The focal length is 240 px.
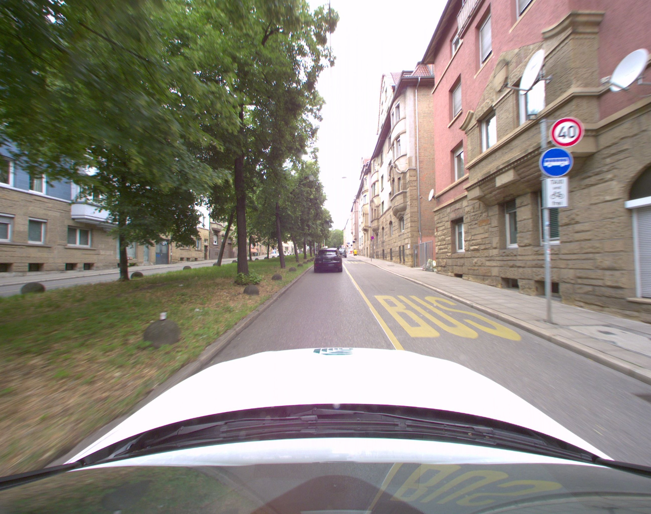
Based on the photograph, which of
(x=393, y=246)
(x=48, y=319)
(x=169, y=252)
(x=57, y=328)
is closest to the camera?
(x=57, y=328)

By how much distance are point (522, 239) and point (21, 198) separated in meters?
25.8

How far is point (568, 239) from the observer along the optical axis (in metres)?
6.55

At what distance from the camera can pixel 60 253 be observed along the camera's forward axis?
16561 millimetres

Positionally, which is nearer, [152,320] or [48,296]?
[152,320]

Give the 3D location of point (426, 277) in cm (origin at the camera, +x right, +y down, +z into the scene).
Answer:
(500, 111, 1271)

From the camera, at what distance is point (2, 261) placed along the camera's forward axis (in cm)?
1365

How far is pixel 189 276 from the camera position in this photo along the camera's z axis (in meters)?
11.3

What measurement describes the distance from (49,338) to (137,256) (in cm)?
2405

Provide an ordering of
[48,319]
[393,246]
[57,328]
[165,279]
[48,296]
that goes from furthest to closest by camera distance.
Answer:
1. [393,246]
2. [165,279]
3. [48,296]
4. [48,319]
5. [57,328]

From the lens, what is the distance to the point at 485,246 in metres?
10.1

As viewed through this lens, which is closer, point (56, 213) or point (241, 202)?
point (241, 202)

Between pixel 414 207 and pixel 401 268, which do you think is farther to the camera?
pixel 414 207

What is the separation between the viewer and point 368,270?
1787 cm

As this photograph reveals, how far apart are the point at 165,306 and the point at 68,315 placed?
1647 mm

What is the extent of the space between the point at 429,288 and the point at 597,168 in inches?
226

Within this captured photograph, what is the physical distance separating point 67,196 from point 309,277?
18241 mm

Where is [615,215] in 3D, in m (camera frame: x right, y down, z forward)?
(6.44, -0.89, 5.49)

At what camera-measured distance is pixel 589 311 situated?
19.0 feet

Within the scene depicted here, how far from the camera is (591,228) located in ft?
19.7

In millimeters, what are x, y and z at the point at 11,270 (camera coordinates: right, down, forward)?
(-18386, 864, 14059)

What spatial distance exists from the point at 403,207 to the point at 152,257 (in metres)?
25.4

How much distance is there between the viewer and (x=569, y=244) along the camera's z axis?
6528 mm
